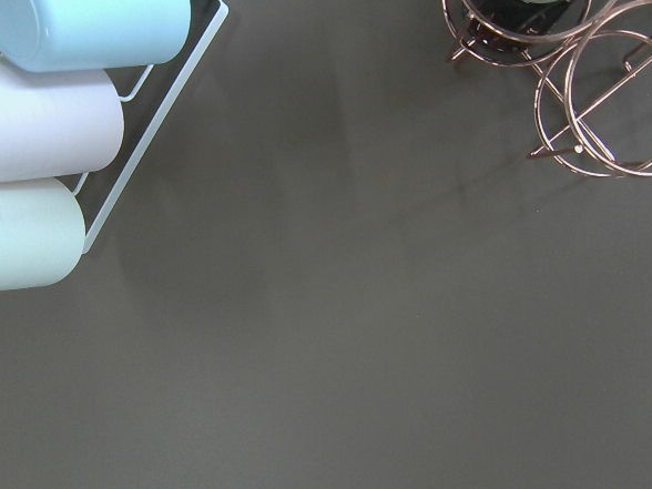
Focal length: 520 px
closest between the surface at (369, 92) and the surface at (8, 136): the surface at (8, 136)
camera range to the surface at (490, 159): 37.4 centimetres
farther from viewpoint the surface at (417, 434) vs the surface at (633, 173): the surface at (417, 434)
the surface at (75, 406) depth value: 44.4 centimetres
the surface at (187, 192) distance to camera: 40.6 centimetres
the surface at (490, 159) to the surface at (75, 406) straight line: 39.5 centimetres
